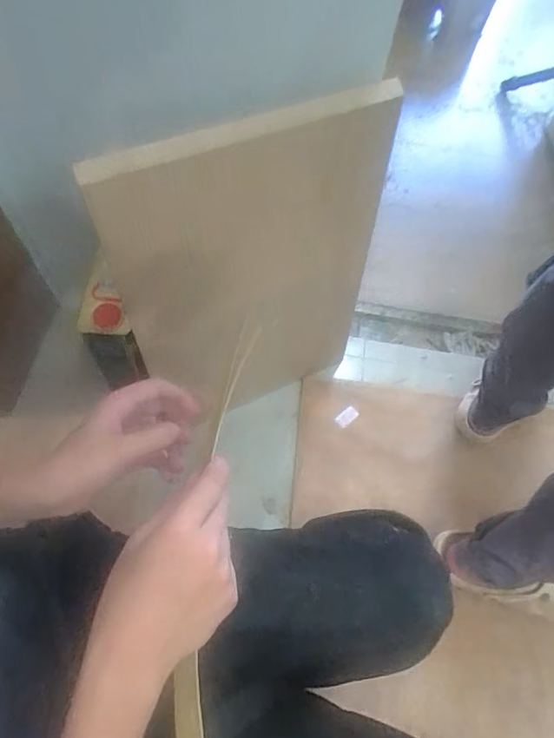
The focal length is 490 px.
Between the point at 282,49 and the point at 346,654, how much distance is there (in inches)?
23.64

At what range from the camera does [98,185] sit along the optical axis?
46.7 centimetres

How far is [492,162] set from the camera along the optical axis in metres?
1.39

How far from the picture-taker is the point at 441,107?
1.43m

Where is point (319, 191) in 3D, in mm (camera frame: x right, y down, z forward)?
(56, -232, 633)

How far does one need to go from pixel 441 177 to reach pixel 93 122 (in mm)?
935

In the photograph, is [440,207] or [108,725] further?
[440,207]

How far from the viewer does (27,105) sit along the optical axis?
26.93 inches

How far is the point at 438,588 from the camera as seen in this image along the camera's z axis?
361 millimetres

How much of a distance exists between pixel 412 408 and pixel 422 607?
63.7 centimetres

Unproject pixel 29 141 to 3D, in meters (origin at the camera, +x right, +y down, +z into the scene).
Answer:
(-0.371, -0.341, 0.729)

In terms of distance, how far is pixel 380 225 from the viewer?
1164mm

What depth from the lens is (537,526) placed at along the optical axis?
61.5cm

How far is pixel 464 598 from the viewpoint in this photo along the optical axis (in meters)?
0.77

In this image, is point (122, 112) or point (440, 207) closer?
point (122, 112)

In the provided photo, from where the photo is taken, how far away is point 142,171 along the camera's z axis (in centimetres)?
47.7

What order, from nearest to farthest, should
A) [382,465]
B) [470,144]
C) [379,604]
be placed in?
[379,604] → [382,465] → [470,144]

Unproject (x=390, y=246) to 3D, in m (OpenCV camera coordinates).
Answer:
(0.271, -0.294, 1.161)

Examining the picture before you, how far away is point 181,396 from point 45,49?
1.604 ft

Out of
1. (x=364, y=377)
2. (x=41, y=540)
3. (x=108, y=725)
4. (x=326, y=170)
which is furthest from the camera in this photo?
(x=364, y=377)

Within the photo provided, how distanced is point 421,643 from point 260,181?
493 mm

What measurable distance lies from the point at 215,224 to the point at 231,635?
439mm

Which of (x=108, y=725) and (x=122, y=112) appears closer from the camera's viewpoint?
(x=108, y=725)
